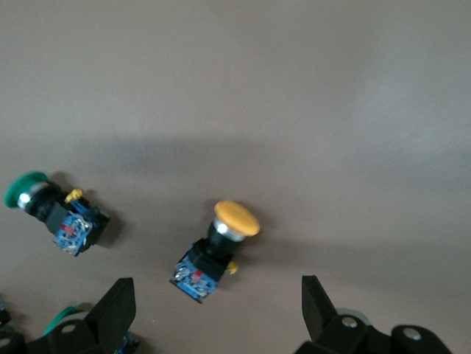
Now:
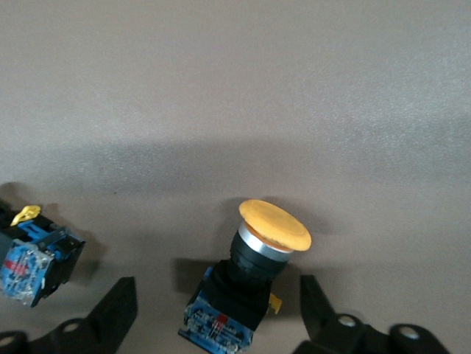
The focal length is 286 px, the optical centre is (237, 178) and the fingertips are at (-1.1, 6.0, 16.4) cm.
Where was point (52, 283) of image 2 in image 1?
[87, 243]
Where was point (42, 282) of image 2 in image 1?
[84, 241]
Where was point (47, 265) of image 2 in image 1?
[88, 229]
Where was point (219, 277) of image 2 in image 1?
[198, 248]
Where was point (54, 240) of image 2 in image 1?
[91, 214]
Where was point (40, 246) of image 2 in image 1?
[84, 217]
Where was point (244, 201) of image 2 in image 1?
[219, 202]
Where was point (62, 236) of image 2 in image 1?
[96, 212]
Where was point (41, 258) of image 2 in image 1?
[85, 225]
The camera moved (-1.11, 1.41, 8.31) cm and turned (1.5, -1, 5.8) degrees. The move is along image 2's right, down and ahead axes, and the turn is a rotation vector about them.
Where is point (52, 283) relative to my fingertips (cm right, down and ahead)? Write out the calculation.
Same point in image 1: (87, 243)
Lens distortion: small
Corrected for the turn = (87, 243) rotated by (-1.5, 1, -5.8) degrees = (100, 265)
Parallax in x = 100 - 52 = 48 px
Pixels from centre = 100 - 237 = -137 px
Depth = (focal length · move right - pixels from centre · move ahead) / parallax = (286 · (-1.11) - (-137) · 8.31) / 48 = (-317.46 - (-1138.47)) / 48 = 821.01 / 48 = 17.1 cm
Right of the camera ≈ -11.2 cm
Down from the camera ≈ 6.4 cm
From the fingertips = (right, down, depth) - fingertips = (-11.2, 6.4, 17.1) - (-1.1, 6.0, 16.4) = (-10.1, 0.4, 0.7) cm
Between the fingers? no
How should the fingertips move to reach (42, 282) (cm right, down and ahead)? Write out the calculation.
Same point in image 1: (84, 241)
Lens distortion: small
Corrected for the turn = (84, 241) rotated by (-1.5, 1, -5.8) degrees = (97, 263)
Parallax in x = 97 - 42 = 55 px
Pixels from centre = 97 - 237 = -140 px
Depth = (focal length · move right - pixels from centre · move ahead) / parallax = (286 · (-1.11) - (-140) · 8.31) / 55 = (-317.46 - (-1163.4)) / 55 = 845.94 / 55 = 15.4 cm
Right of the camera ≈ -10.7 cm
Down from the camera ≈ 5.7 cm
From the fingertips = (right, down, depth) - fingertips = (-10.7, 5.7, 15.4) - (-1.1, 6.0, 16.4) = (-9.6, -0.3, -1.0) cm
Between the fingers? no
